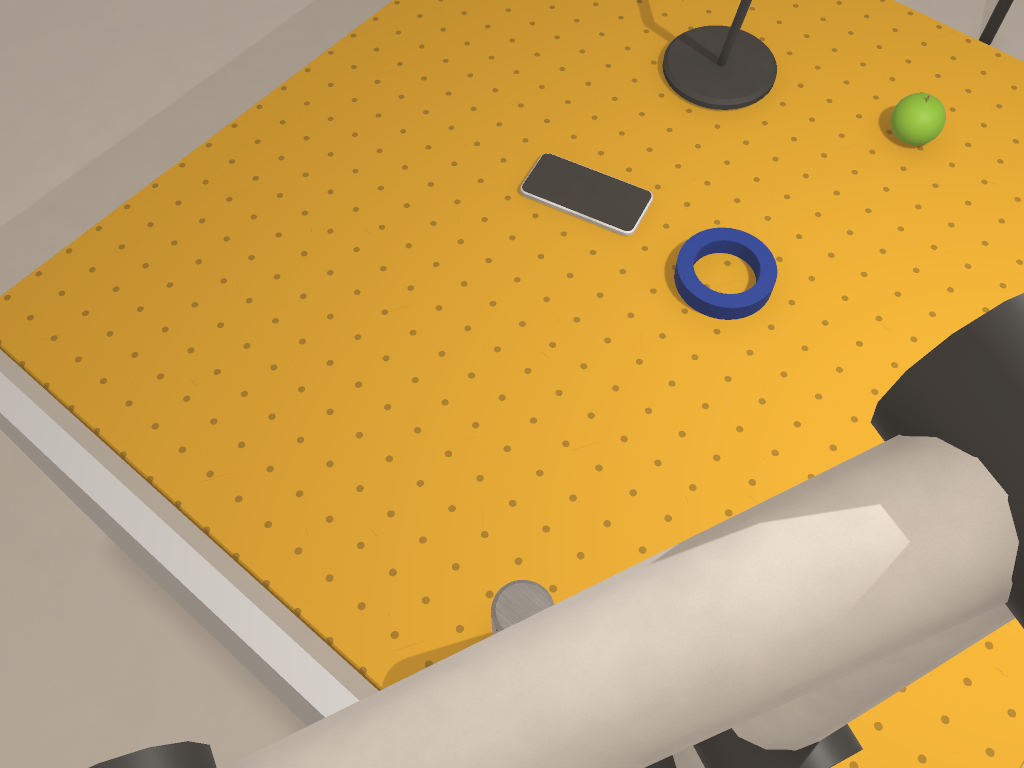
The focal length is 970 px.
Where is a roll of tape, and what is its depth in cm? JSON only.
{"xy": [718, 300], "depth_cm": 108.3}
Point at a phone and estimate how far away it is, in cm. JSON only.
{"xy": [587, 194], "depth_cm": 118.2}
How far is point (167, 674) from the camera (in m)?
1.509
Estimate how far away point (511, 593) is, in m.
0.804
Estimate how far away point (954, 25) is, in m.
2.234
